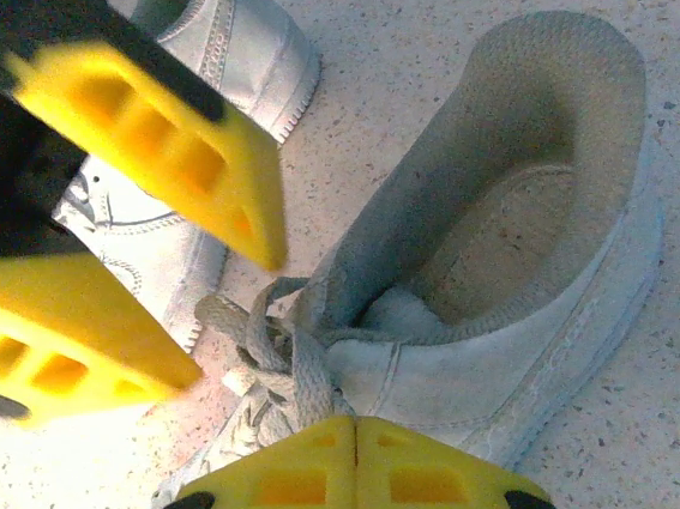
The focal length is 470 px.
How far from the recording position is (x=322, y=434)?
0.266 feet

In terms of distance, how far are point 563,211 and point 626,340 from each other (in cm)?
5.5

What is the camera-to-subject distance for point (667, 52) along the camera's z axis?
210 millimetres

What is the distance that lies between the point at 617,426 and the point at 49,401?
0.18m

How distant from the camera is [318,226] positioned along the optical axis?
0.27 metres

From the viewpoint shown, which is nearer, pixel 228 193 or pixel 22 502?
pixel 228 193

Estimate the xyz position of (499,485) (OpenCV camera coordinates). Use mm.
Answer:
(22, 32, 63)

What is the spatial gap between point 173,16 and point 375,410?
0.801 feet

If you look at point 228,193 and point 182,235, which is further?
point 182,235

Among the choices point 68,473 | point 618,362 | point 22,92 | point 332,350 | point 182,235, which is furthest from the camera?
point 68,473

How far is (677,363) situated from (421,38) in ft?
0.72

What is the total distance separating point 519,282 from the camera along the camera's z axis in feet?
0.60

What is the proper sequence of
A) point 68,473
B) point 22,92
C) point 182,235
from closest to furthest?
1. point 22,92
2. point 182,235
3. point 68,473

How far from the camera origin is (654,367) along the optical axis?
0.17 meters

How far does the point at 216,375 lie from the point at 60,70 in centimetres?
20.0

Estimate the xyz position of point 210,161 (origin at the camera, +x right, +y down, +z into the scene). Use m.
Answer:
(-0.029, -0.021, 0.105)

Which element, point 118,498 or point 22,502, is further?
point 22,502

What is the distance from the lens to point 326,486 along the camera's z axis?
6.6cm

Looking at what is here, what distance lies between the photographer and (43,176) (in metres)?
0.14

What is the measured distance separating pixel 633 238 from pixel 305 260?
0.17m

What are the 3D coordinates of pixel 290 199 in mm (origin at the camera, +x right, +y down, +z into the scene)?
(-29, -33, 285)

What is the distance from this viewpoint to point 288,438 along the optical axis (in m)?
0.08

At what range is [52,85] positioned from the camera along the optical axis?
9.2 centimetres
